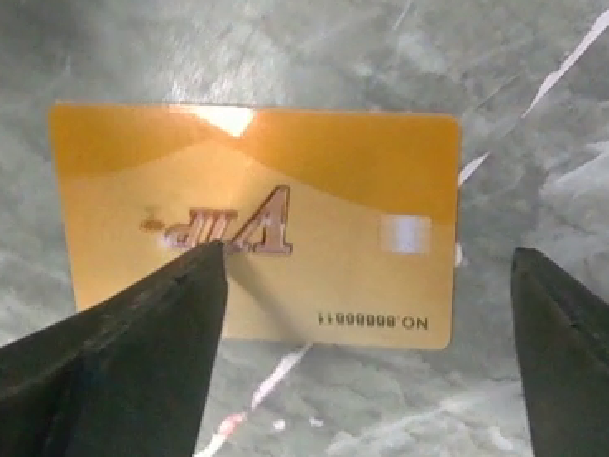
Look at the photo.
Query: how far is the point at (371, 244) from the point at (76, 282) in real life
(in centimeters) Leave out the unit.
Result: 7
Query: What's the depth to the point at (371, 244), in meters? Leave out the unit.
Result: 0.15
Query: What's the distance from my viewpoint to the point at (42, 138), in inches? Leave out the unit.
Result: 6
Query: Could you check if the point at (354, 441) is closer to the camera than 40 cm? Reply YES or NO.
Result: YES
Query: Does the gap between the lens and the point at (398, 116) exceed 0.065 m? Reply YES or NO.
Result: YES
